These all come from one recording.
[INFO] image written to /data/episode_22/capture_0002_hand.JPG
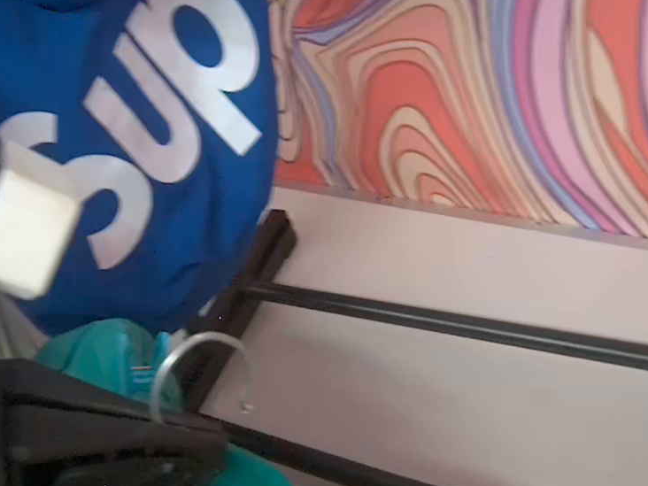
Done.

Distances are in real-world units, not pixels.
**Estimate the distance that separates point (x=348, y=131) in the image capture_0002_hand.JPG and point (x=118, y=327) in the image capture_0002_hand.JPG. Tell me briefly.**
Around 49.2 centimeters, point to point.

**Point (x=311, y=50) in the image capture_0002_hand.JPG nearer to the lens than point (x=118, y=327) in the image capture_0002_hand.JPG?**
No

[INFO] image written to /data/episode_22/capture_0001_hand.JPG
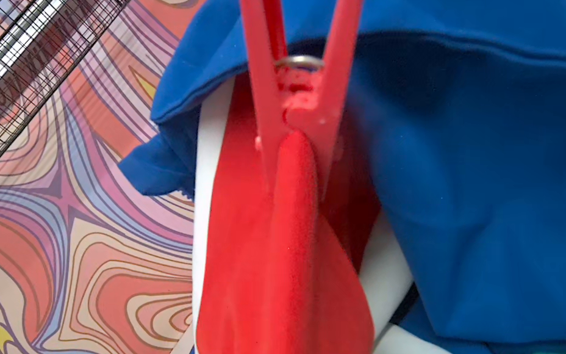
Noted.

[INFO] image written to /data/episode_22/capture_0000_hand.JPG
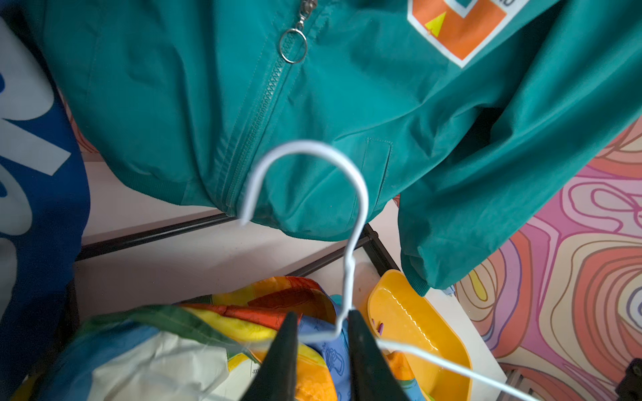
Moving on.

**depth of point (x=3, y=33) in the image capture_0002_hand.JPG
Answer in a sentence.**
It's roughly 33.5 centimeters from the lens.

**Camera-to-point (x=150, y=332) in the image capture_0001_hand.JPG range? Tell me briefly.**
Roughly 70.7 centimeters.

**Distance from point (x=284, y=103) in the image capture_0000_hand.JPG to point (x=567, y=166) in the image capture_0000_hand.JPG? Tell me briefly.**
Straight line: 21.6 centimeters.

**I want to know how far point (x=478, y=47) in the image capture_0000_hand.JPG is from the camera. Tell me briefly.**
Looks like 13.9 centimeters.

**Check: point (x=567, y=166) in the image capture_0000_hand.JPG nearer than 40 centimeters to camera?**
Yes

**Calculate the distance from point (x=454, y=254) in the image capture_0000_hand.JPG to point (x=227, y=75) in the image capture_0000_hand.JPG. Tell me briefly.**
25.7 centimeters or so.

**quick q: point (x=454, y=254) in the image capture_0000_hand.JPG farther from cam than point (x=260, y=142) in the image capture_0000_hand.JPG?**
Yes

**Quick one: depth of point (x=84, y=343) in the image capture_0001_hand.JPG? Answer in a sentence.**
That's 65.9 centimeters.

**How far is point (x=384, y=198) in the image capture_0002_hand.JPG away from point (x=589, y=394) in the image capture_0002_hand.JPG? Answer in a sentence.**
I'd say 35.4 centimeters.

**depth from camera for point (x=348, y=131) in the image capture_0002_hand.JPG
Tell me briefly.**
75.2 centimeters, roughly.

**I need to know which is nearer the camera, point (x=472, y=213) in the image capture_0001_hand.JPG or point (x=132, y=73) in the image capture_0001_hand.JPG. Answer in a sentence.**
Point (x=472, y=213) in the image capture_0001_hand.JPG is nearer.

